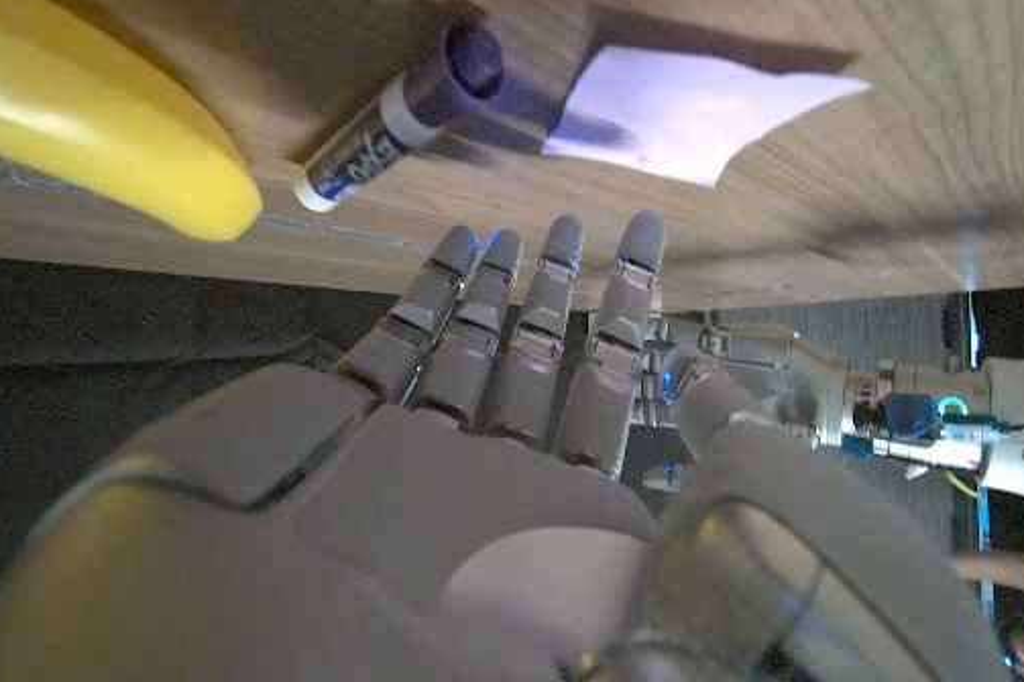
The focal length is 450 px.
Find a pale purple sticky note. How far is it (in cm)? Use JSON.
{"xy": [666, 110], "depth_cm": 15.2}
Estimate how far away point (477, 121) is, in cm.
15.8
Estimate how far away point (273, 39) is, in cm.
11.8
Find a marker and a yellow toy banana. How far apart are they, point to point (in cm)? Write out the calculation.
Marker: at (444, 88), depth ~ 11.4 cm
Yellow toy banana: at (11, 78), depth ~ 9.8 cm
Offset across the image ~ 9.0 cm
Depth offset = 11.4 - 9.8 = 1.6 cm
Distance = sqrt(offset across the image**2 + depth offset**2) = sqrt(9.0**2 + 1.6**2) = 9.1 cm
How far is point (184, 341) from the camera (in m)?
0.448
